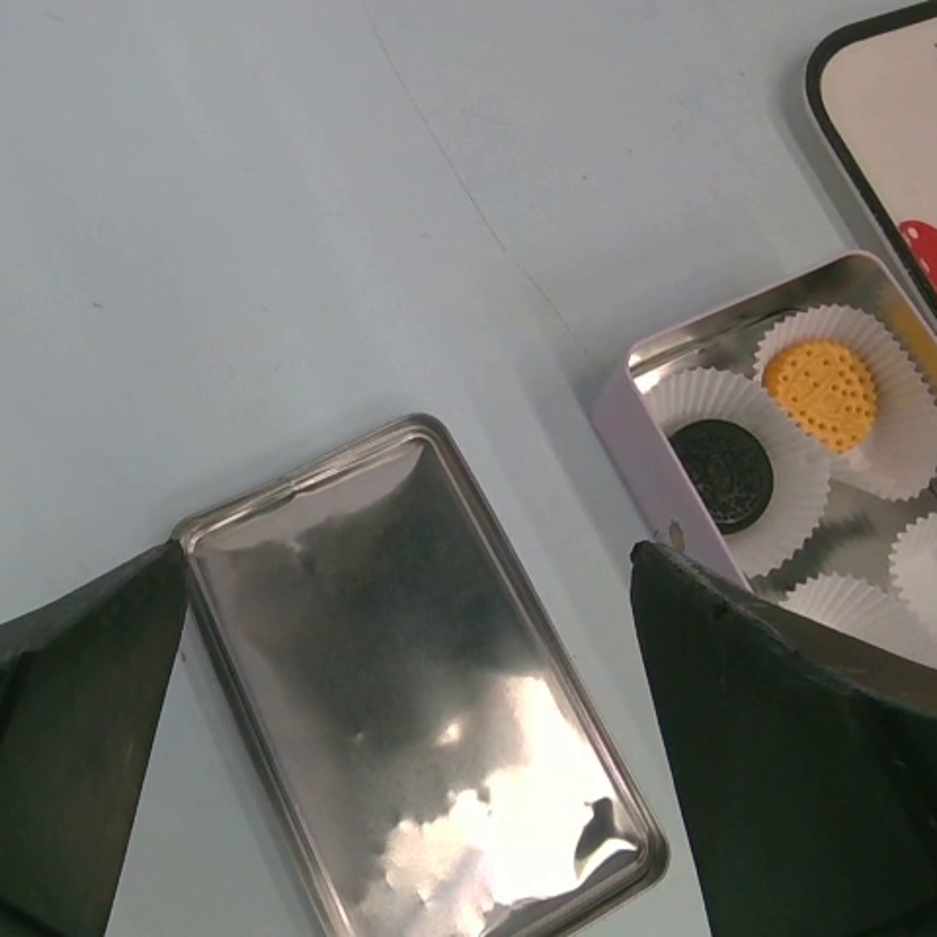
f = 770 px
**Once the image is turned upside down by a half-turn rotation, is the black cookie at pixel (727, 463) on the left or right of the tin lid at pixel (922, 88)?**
Right.

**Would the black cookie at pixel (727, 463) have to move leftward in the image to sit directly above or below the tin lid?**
No.

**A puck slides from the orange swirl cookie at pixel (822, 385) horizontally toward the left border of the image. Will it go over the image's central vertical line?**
Yes.

